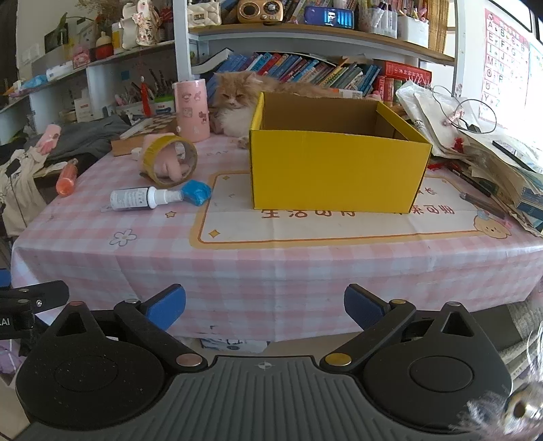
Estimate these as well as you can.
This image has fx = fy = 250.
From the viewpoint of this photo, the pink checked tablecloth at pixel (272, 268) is 273 mm away.
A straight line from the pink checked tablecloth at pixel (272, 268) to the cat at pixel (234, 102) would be 494 mm long.
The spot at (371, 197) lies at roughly 319 mm from the camera.
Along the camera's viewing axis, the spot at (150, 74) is 845 mm out.
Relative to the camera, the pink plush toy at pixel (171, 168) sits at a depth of 386 mm.
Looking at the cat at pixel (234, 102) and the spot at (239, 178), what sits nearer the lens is the spot at (239, 178).
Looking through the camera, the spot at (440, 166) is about 490 mm away.
